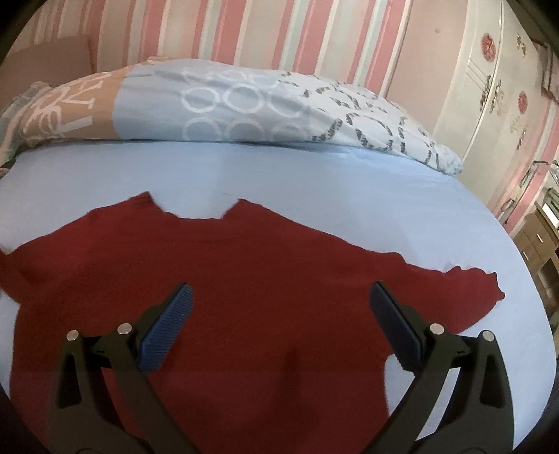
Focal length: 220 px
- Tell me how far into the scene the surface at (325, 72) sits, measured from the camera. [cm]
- 117.6 cm.
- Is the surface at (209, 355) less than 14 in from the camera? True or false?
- True.
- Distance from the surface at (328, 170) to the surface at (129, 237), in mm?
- 392 mm.
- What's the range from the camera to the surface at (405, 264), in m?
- 0.266 m.
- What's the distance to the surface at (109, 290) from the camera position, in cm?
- 16.3 cm.
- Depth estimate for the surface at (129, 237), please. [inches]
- 8.5 in.
